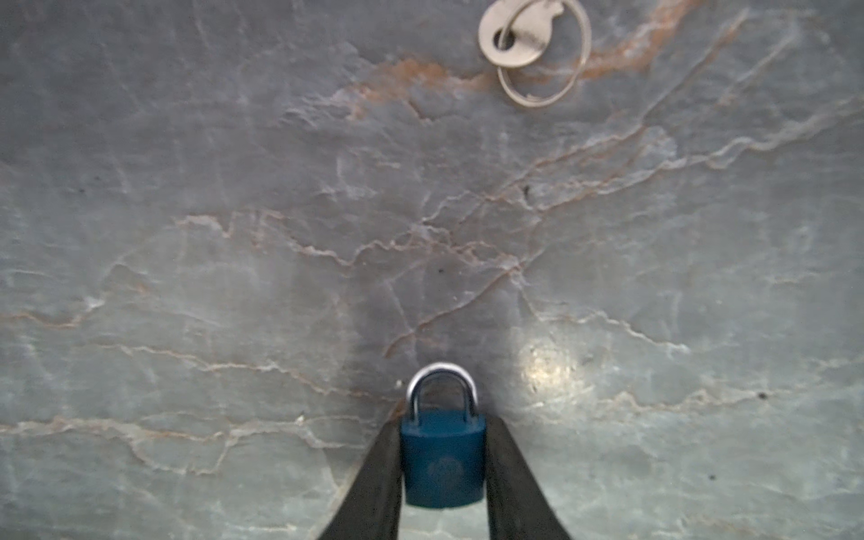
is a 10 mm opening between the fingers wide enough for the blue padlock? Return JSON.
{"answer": false}

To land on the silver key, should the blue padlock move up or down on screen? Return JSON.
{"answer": "up"}

